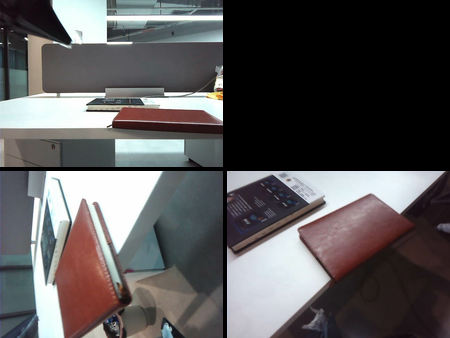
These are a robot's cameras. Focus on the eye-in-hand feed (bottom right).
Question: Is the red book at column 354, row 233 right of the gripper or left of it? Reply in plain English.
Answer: The red book at column 354, row 233 is positioned to the gripper's right.

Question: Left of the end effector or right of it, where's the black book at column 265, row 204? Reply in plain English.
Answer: From the hand's current position, the black book at column 265, row 204 is to the left.

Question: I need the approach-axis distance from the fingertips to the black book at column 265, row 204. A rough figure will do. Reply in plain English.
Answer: Only counting the approach direction, the black book at column 265, row 204 is forward of the fingertip plane by 13 inches.

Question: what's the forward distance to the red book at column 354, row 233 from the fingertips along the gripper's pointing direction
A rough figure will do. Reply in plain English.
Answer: The forward distance from the fingertips along the approach axis to the red book at column 354, row 233 is 10 inches.

